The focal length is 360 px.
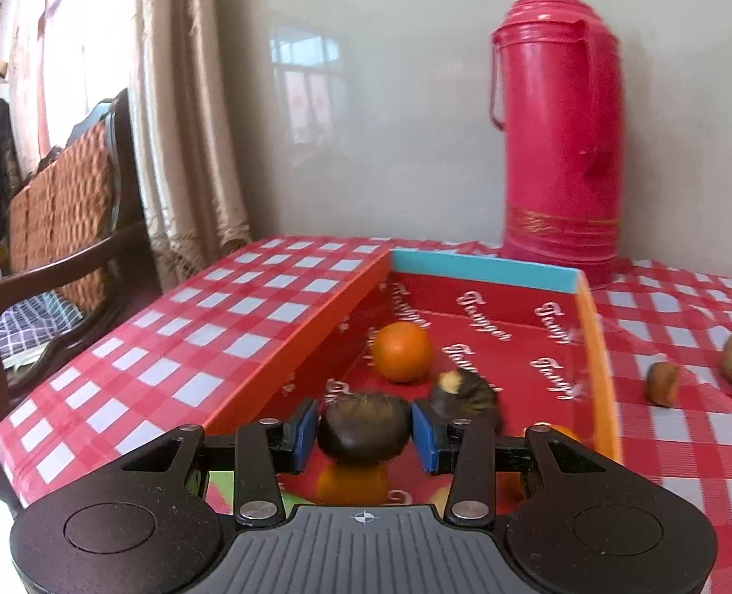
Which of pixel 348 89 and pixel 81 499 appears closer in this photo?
pixel 81 499

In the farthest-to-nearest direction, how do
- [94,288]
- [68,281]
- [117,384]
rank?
[94,288] > [68,281] > [117,384]

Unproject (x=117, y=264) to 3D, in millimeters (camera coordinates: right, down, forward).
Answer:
(-510, -74, 613)

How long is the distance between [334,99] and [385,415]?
0.540 meters

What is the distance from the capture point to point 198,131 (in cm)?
55.0

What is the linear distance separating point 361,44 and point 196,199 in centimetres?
38.7

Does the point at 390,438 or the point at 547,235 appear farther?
the point at 547,235

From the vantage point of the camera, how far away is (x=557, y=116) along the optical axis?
27.9 centimetres

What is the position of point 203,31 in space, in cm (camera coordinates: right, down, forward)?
(-28.1, -47.4, 45.7)

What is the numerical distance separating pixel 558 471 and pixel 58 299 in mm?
1163

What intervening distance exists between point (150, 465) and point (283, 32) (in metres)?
0.668

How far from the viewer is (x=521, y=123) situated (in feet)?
1.034

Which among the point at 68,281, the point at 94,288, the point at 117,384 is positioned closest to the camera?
the point at 117,384

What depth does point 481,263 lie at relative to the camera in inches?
11.27

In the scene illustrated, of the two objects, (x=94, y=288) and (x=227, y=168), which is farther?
(x=94, y=288)

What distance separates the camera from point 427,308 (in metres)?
0.321

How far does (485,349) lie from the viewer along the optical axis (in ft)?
0.868

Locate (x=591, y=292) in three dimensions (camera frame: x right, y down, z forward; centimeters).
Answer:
(24.2, -0.8, 33.2)

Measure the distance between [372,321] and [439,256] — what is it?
7.9cm

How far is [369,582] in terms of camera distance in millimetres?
41

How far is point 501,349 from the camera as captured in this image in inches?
10.34

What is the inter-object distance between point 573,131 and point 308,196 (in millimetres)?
451

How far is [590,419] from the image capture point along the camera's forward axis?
150 millimetres
